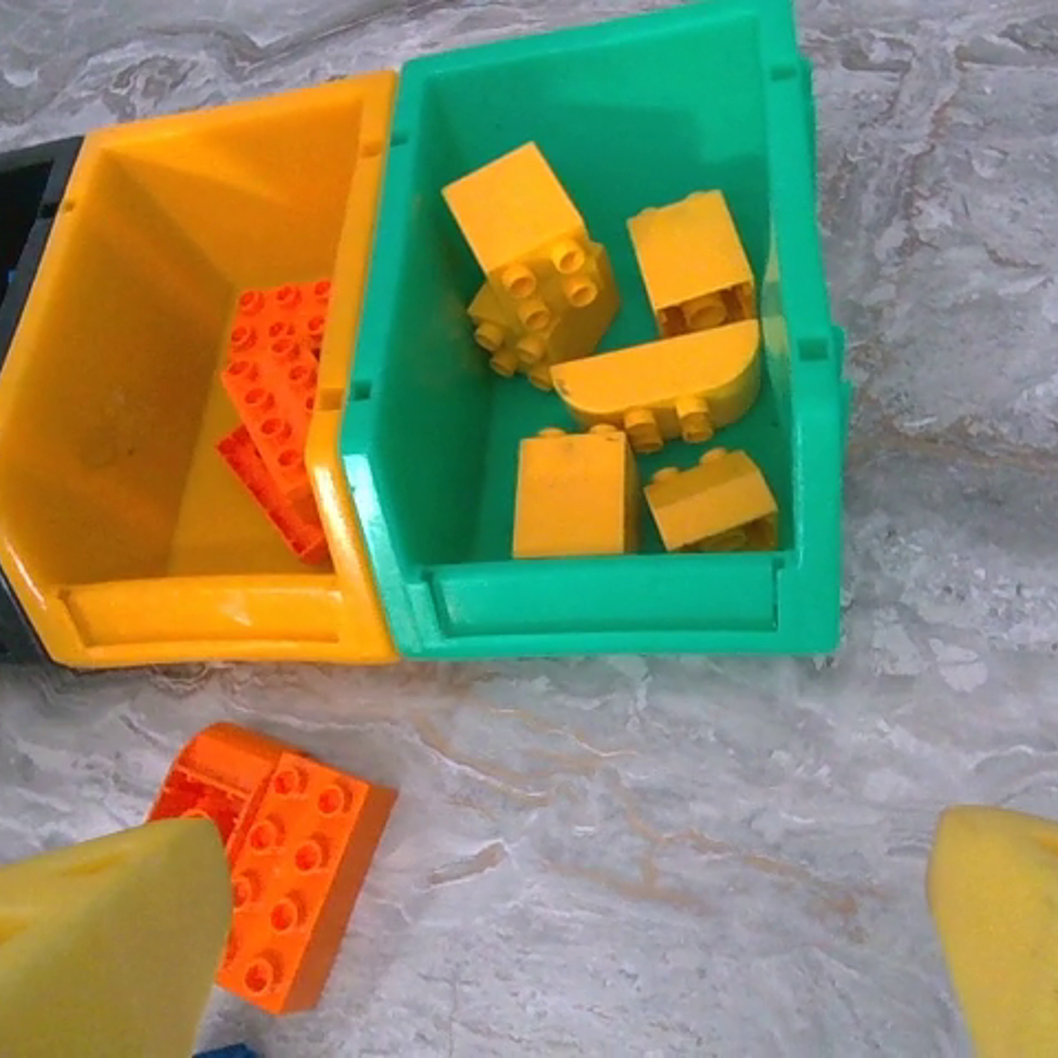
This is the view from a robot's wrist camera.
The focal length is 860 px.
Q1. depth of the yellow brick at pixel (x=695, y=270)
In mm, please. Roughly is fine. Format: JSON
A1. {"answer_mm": 265}

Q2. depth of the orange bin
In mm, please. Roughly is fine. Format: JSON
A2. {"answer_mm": 297}

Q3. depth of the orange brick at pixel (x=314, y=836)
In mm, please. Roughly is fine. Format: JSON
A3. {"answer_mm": 243}

